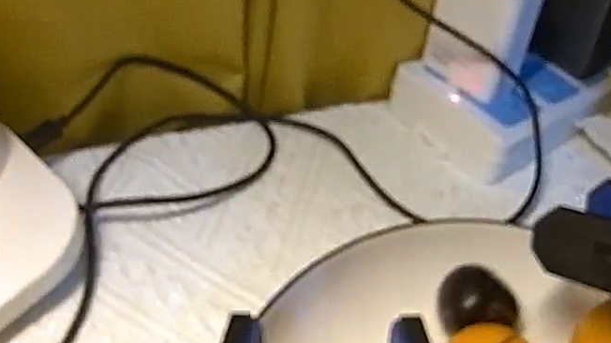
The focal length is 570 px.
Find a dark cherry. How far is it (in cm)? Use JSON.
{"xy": [473, 295], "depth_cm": 17.2}
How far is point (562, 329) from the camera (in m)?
0.187
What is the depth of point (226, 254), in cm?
21.0
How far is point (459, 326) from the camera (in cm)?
17.0
